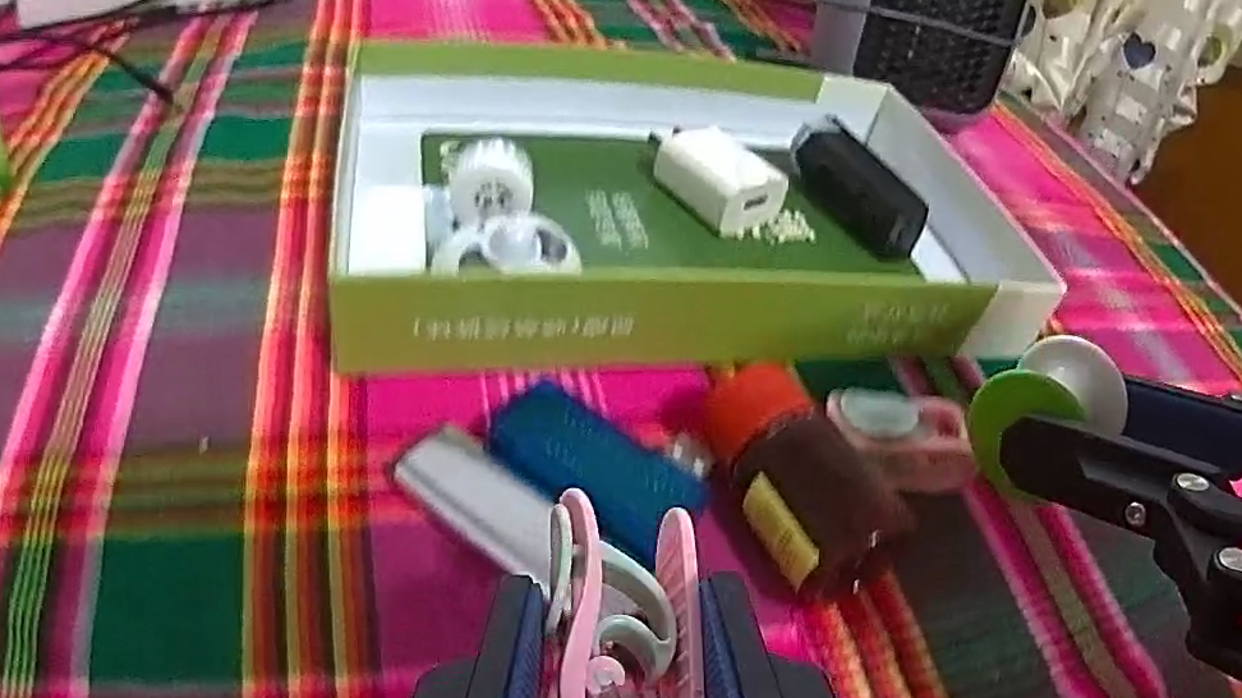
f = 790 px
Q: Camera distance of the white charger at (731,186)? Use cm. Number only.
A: 26.7
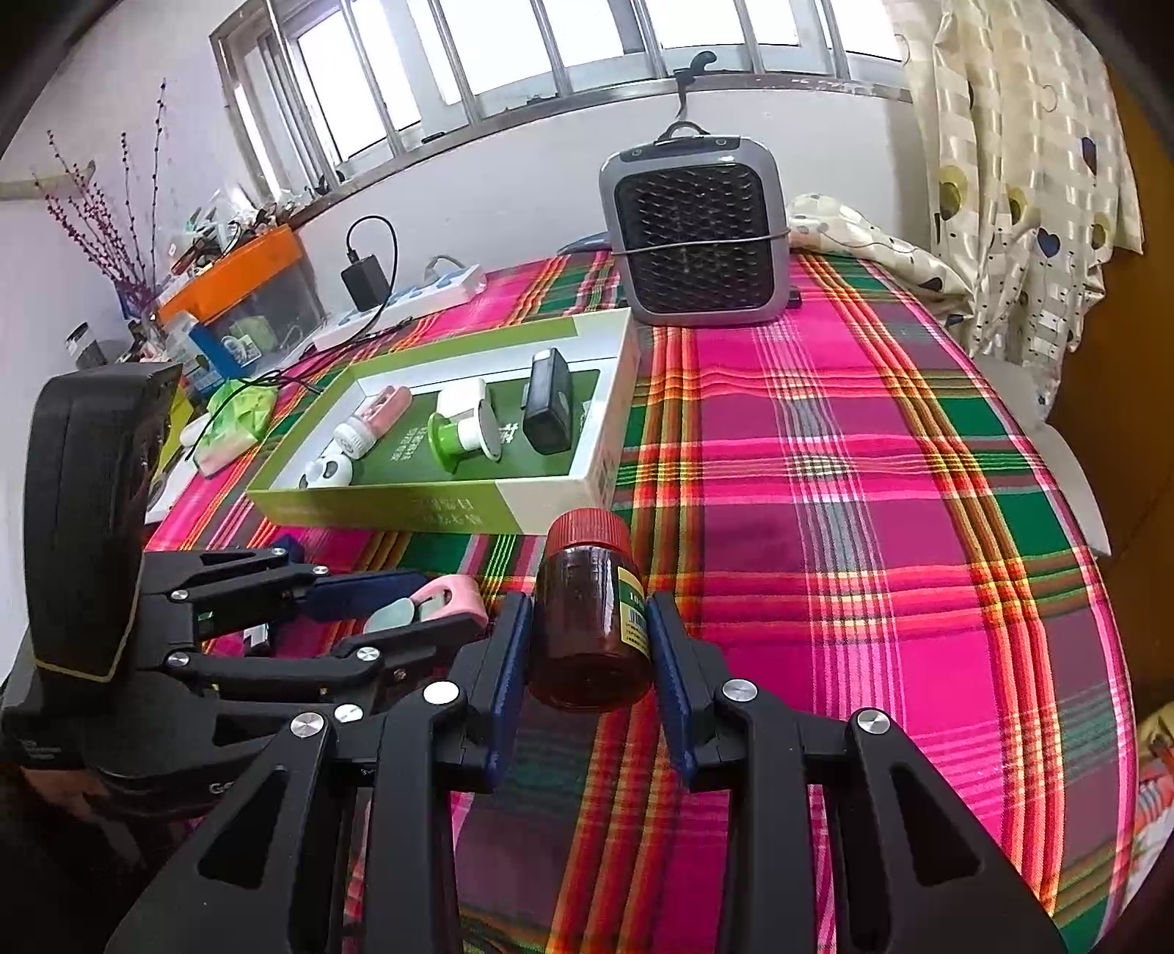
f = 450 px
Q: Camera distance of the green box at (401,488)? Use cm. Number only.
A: 19.2
